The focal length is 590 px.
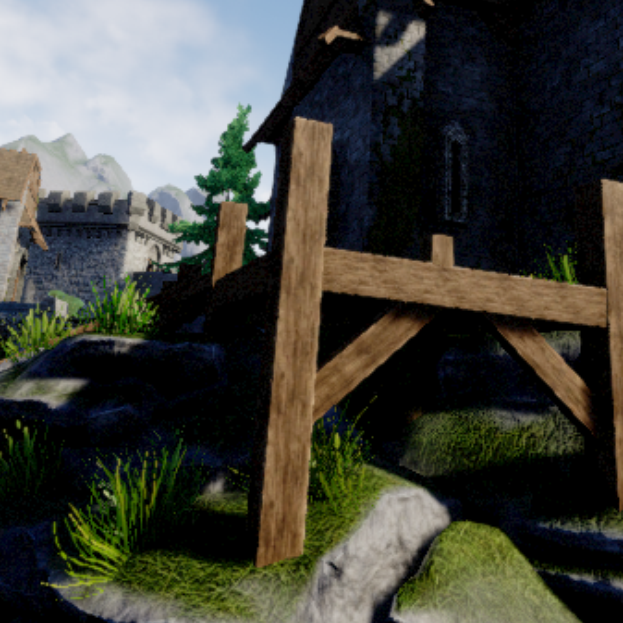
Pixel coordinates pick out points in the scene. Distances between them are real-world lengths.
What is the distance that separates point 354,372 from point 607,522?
243cm

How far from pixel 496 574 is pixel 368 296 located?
7.65ft

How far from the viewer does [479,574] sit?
5053mm

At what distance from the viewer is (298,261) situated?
4510mm

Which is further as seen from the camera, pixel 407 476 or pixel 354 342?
pixel 407 476

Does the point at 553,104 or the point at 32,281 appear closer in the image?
the point at 553,104

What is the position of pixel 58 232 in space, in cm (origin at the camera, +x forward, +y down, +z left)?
(5167, -736, 2288)

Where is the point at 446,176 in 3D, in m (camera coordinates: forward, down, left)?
(10.33, -2.44, -2.37)

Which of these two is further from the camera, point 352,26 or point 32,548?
point 352,26

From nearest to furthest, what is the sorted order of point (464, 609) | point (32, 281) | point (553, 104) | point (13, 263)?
point (464, 609), point (553, 104), point (13, 263), point (32, 281)

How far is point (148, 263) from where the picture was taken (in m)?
55.7

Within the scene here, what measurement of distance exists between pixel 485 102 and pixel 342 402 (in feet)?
21.9

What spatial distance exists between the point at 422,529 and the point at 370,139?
21.2ft

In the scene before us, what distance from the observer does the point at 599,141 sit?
908cm

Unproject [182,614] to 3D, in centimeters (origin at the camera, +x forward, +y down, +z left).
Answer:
(398, 179, 81)

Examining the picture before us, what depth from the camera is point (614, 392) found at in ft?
17.7

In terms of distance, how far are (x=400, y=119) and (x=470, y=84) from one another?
1898 mm

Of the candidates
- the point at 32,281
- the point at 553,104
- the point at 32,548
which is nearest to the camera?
the point at 32,548

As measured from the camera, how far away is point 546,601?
16.6 ft

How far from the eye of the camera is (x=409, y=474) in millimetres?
5920

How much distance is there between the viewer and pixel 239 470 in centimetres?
538

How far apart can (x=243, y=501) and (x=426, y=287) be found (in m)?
2.26

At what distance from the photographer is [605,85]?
8990mm
